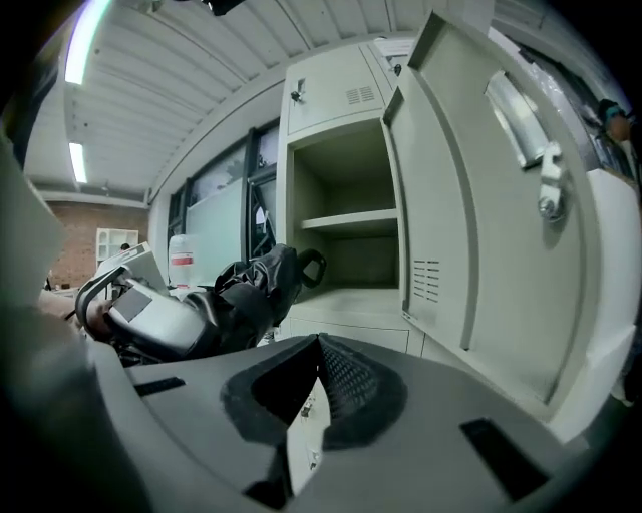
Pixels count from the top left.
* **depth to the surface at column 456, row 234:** 13.1cm
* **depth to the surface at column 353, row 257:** 66.4cm
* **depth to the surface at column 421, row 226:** 20.5cm
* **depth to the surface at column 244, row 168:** 133.7cm
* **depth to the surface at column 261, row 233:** 144.1cm
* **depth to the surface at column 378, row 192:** 60.3cm
